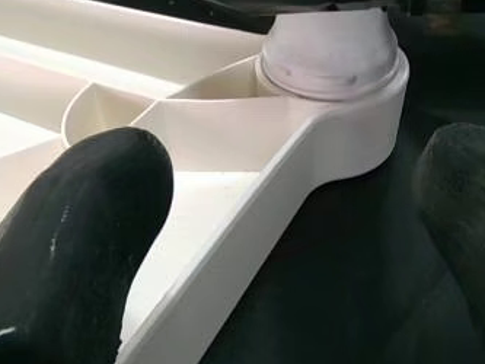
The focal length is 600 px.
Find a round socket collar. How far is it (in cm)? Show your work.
Position in the image: (329, 85)
Edges: (260, 61), (399, 52)
Size in the image = sqrt((399 - 260)**2 + (61 - 52)**2) = 139 px
Real size ~ 4.9 cm
Depth = focal length * real size / size in the image = 600 * 4.9 / 139 = 21.2 cm
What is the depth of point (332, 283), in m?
0.19
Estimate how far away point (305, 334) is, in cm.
17.6
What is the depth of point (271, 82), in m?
0.21
